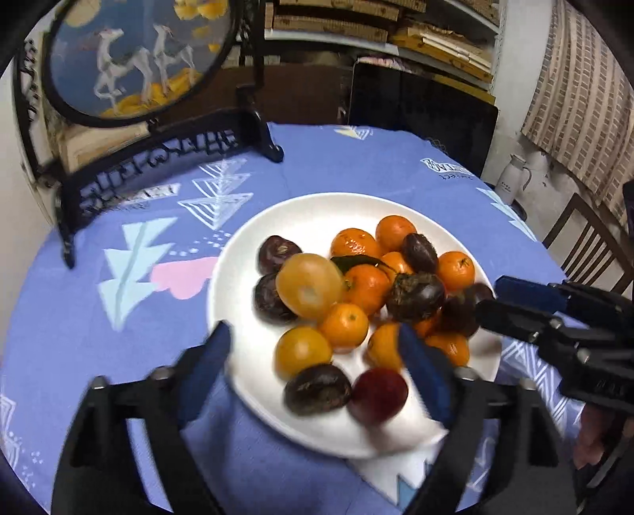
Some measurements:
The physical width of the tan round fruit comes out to 4.2cm.
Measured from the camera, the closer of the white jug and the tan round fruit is the tan round fruit.
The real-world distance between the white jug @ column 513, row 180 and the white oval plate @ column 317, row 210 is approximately 136.2cm.
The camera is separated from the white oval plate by 26.2cm.
